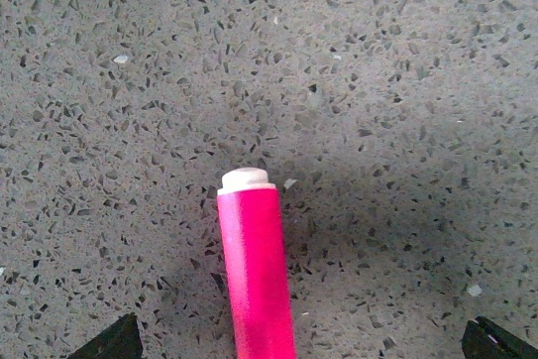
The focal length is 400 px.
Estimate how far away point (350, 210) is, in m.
0.106
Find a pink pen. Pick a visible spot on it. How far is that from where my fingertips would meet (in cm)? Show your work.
Where the fingertips would meet: pixel (293, 327), depth ≈ 10.0 cm
Pink pen: pixel (249, 211), depth ≈ 9.4 cm
Forward = object depth − fingertip depth = 9.4 − 10.0 = -0.6 cm
Right of the fingertips ≈ -1.1 cm
Down from the fingertips ≈ -2.9 cm
Distance = √(forward² + right² + down²) = √((-0.6)² + (-1.1)² + (-2.9)²) = 3.2 cm
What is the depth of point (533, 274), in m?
0.106
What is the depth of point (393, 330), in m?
0.107
